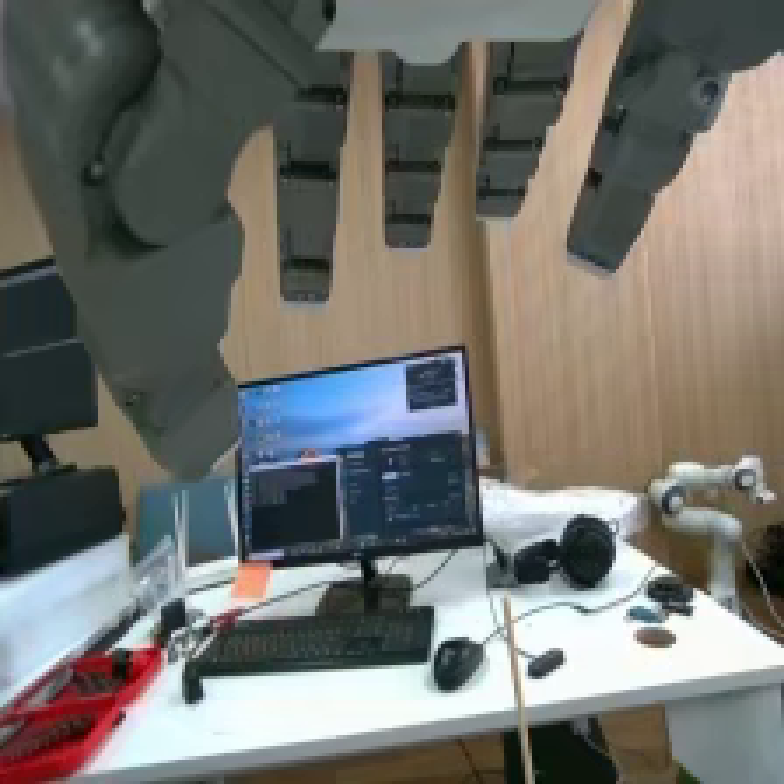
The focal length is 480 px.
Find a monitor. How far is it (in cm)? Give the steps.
Position in the image: (372, 460)
Opposite edges: (240, 472), (474, 450)
Span in the image = sqrt((474 - 240)^2 + (472 - 450)^2) = 235 px
Physical span ≈ 52.5 cm
Depth = focal length * physical span / span in the image = 480 * 52.5 / 235 = 107.2 cm
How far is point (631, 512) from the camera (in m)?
1.085
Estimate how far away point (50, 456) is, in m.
1.199
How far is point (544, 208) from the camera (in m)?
2.476
